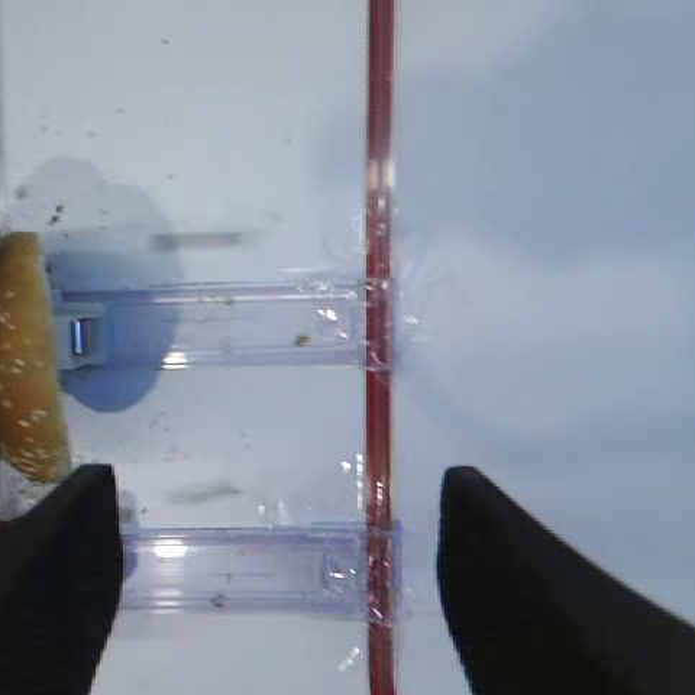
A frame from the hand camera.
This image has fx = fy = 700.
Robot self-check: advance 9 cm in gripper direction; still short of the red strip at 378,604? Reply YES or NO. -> YES.
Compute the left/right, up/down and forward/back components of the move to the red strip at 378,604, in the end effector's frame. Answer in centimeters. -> 4.3 cm to the right / 14.9 cm down / 14.0 cm forward.
